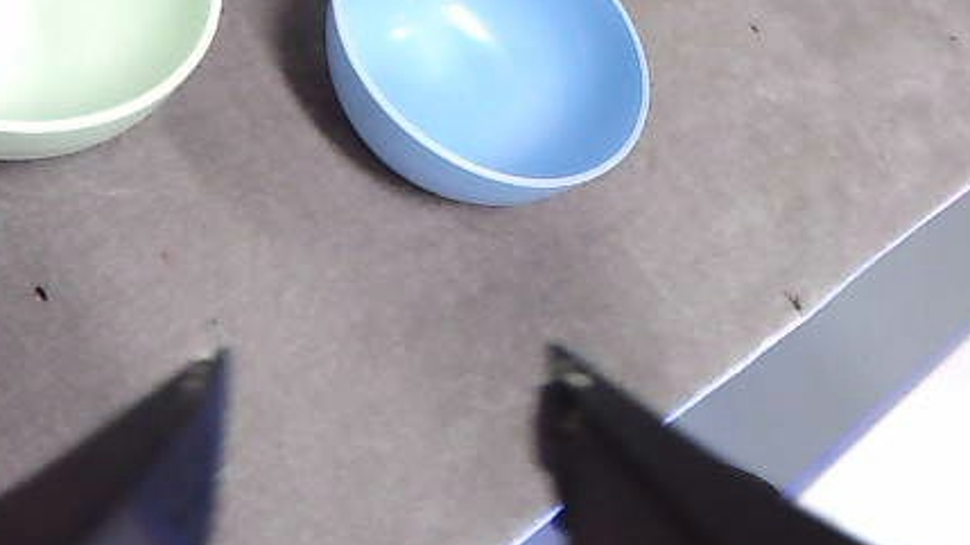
- Sideways adjustment for the blue bowl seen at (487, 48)?
A) right: 5 cm
B) left: 5 cm
- A
- Looking down the gripper's axis, how far ahead of the tips is the blue bowl?
A) 48 cm
B) 33 cm
- B
